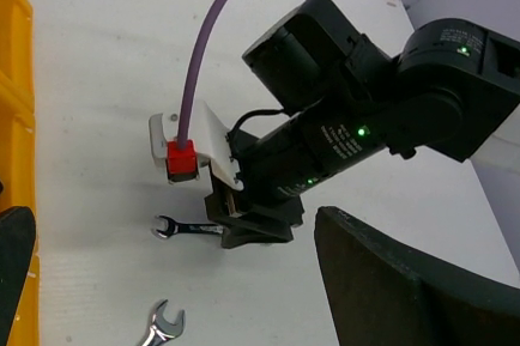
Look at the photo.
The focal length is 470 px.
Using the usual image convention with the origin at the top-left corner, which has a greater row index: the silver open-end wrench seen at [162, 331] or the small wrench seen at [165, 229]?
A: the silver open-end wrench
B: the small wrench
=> A
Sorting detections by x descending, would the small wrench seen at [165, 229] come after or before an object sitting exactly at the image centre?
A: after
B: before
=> A
